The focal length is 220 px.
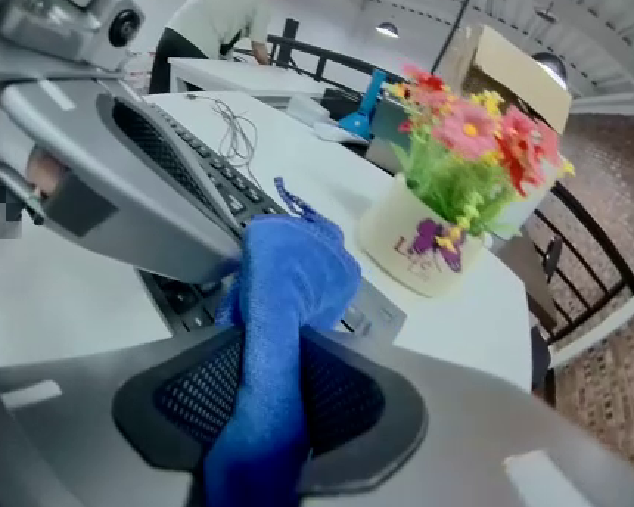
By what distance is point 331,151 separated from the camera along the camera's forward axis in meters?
0.392

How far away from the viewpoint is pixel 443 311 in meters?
0.227

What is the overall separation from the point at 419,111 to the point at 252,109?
38.2 centimetres

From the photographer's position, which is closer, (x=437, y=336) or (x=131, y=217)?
(x=131, y=217)

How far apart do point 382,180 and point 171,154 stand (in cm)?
36.2

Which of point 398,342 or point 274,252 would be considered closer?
point 274,252

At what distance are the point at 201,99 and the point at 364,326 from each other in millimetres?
533

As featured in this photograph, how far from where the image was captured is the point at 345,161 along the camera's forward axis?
38.3cm

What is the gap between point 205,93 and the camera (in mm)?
413

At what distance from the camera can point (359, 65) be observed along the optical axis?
1266 millimetres

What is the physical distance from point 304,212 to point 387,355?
101 mm

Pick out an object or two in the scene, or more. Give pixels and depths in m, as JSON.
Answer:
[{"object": "keys", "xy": [232, 186], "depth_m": 0.191}, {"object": "cloth", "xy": [285, 289], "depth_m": 0.109}]

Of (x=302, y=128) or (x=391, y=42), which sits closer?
(x=302, y=128)

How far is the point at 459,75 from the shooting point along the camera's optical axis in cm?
51.1

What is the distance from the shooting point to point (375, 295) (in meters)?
0.170

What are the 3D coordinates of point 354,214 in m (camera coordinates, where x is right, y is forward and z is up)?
(0.048, 0.280, 0.049)

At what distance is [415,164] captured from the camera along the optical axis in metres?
0.208

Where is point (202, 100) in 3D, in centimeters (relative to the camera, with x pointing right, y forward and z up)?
(-24.3, 37.4, 33.3)
